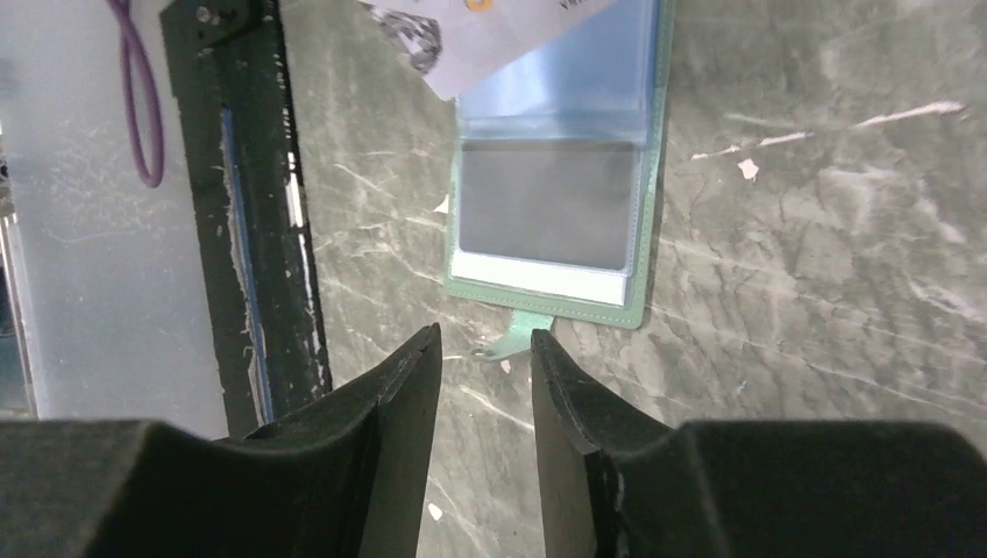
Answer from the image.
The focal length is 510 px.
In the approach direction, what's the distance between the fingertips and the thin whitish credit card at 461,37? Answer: 8.0 cm more.
